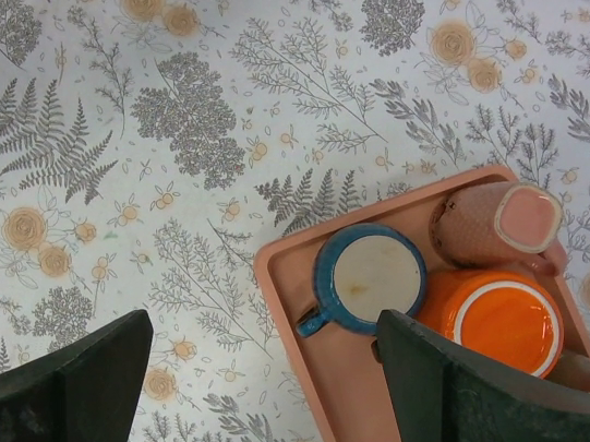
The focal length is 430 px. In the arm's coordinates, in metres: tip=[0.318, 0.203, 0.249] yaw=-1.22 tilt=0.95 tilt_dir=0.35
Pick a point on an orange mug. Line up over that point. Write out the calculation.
Orange mug: pixel (497, 313)
Going straight down, the gripper lands at: (266, 310)
Error right in the image: about 0.154 m
Error up in the image: about -0.003 m
Image right, in the arm's axes = (cos(yaw), sin(yaw)) = (cos(-1.22), sin(-1.22)) = (0.344, -0.939)
Image up, in the arm's axes = (-sin(yaw), cos(yaw)) = (0.939, 0.344)
Move = error right * image right + error up * image up = 0.154 * (0.344, -0.939) + (-0.003) * (0.939, 0.344) = (0.050, -0.146) m
New position = tip + move = (0.318, 0.203) + (0.050, -0.146) = (0.368, 0.057) m
Length of the move = sqrt(0.050^2 + (-0.146)^2) = 0.154 m
Lined up before the move (within 0.02 m)? 0.154 >= 0.02, so no
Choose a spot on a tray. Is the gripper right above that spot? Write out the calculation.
Tray: pixel (340, 377)
Going straight down, the gripper lands at: (266, 310)
Error right in the image: about 0.063 m
Error up in the image: about -0.058 m
Image right, in the arm's axes = (cos(yaw), sin(yaw)) = (cos(-1.22), sin(-1.22)) = (0.344, -0.939)
Image up, in the arm's axes = (-sin(yaw), cos(yaw)) = (0.939, 0.344)
Move = error right * image right + error up * image up = 0.063 * (0.344, -0.939) + (-0.058) * (0.939, 0.344) = (-0.033, -0.079) m
New position = tip + move = (0.318, 0.203) + (-0.033, -0.079) = (0.285, 0.124) m
Length of the move = sqrt((-0.033)^2 + (-0.079)^2) = 0.086 m
Lined up (within 0.02 m)? 0.086 >= 0.02, so no
